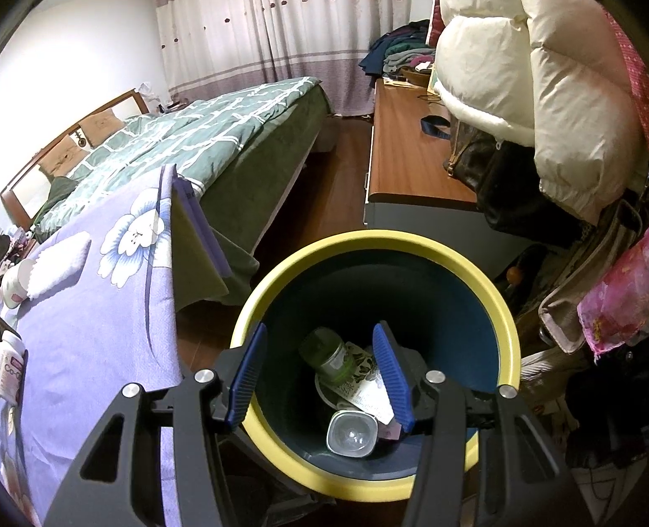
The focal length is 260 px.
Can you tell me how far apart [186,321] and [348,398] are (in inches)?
40.17

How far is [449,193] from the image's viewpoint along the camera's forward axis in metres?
0.491

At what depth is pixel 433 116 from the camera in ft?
2.433

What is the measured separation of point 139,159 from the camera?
3.192ft

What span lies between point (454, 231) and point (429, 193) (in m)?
0.105

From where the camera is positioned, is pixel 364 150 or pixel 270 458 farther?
pixel 364 150

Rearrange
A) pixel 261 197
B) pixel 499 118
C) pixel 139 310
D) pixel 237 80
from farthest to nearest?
pixel 237 80 → pixel 261 197 → pixel 499 118 → pixel 139 310

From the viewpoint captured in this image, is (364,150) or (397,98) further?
(364,150)

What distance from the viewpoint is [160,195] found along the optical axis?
24.7 centimetres

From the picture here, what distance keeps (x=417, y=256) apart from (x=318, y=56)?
2.770 metres

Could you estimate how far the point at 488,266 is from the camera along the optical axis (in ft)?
1.861

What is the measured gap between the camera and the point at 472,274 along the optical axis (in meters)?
0.207

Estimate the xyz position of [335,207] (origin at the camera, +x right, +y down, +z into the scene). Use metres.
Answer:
(0.065, -0.332, 1.489)

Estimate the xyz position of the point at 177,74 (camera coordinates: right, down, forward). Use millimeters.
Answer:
(-1853, -2412, 2179)

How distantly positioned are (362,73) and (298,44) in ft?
2.483

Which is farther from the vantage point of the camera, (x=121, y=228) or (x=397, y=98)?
(x=397, y=98)

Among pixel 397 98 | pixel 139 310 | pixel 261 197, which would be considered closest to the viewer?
pixel 139 310

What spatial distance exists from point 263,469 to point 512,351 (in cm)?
52.5

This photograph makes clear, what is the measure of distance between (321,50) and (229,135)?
206.3 centimetres

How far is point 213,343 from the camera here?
0.965m

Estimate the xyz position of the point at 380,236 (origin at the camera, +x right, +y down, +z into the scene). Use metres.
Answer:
(0.055, -0.026, 0.246)

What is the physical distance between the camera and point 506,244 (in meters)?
0.494

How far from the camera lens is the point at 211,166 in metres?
0.698
